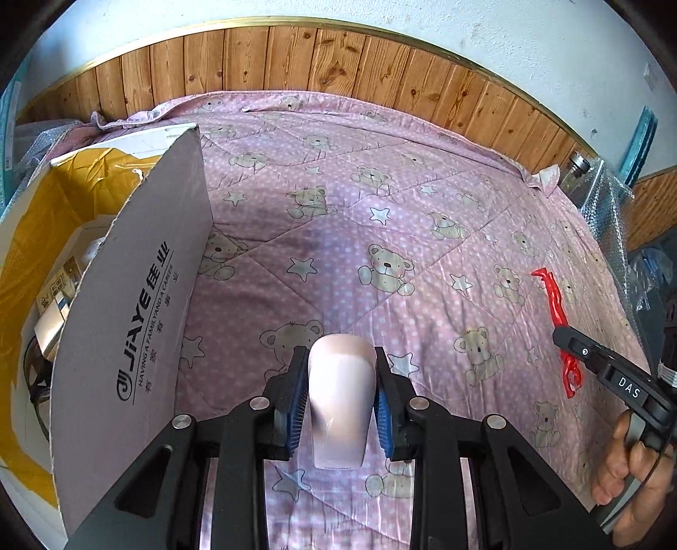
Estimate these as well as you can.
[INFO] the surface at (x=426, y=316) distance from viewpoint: 243 mm
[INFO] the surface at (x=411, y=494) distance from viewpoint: 150 mm
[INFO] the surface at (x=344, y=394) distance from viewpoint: 83 mm
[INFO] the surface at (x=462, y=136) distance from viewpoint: 489 mm
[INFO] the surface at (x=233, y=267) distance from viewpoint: 238 mm
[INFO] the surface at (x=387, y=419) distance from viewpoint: 77 mm
